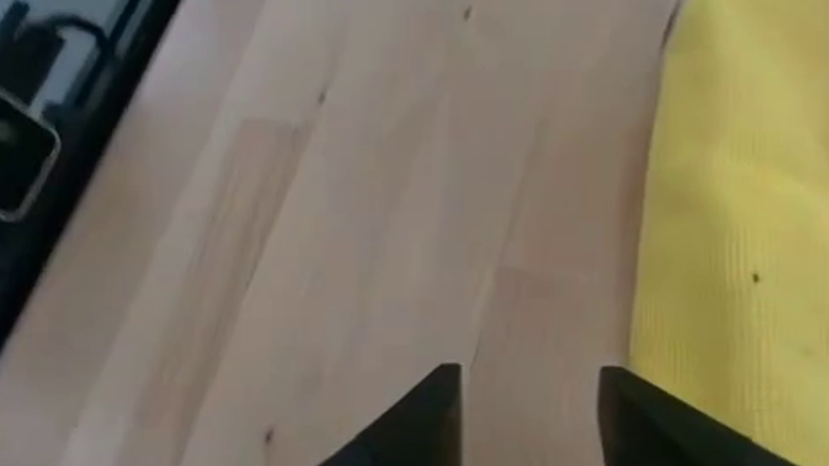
Input: Is the yellow cloth located at (822,255) still farther away than 10 centimetres along the line the tool tip is pointing? Write 1 for yes and 0 for no.
Output: 0
Input: What's the planar correction from the current tool axis to the yellow cloth located at (822,255)?
Output: 9.4 centimetres to the right / 1.0 centimetres up
